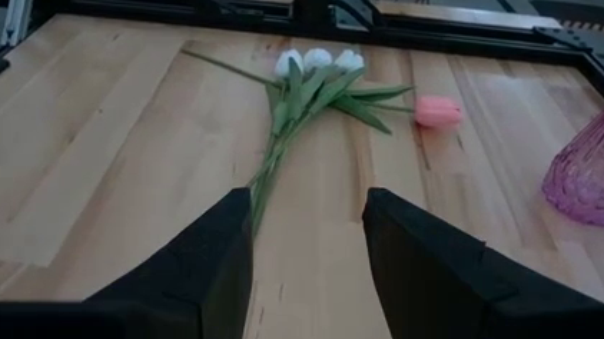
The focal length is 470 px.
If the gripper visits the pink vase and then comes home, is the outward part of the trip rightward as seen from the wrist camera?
Yes
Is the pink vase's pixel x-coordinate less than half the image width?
No
